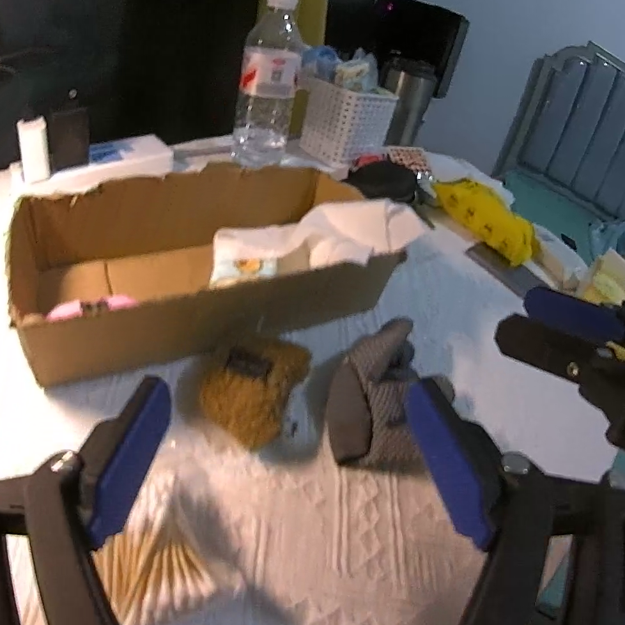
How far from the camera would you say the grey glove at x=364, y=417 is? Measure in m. Roughly 0.214 m.
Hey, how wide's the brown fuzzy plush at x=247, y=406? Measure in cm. Looks like 5.0 cm.
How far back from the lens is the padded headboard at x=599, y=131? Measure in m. 1.459 m.
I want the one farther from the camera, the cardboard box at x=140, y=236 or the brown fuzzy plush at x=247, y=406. The cardboard box is the more distant one.
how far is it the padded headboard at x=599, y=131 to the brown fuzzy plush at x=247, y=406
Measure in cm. Roughly 227.5 cm in a straight line.
